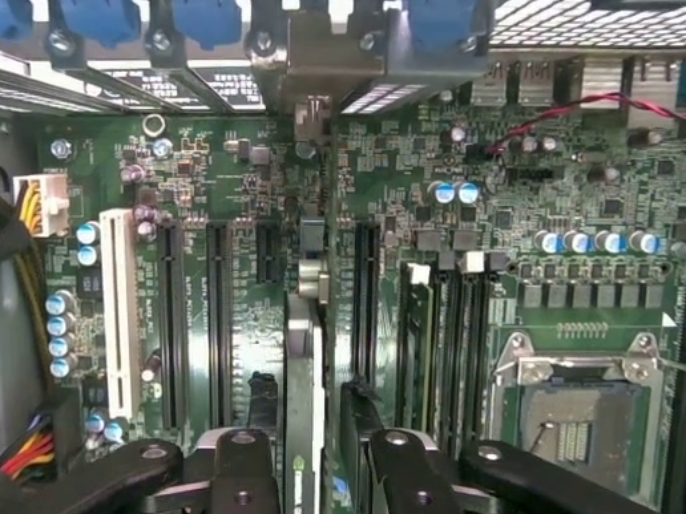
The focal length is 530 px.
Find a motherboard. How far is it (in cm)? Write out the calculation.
Position in the image: (497, 294)
Edges: (53, 333), (683, 304)
Size in pixels = sqrt((683 - 53)^2 + (333 - 304)^2) = 631 px
Actual size: about 27.1 cm
Depth = focal length * actual size / size in pixels = 530 * 27.1 / 631 = 22.8 cm
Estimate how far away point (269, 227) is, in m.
0.217
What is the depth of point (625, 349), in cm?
22.7
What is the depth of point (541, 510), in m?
0.087
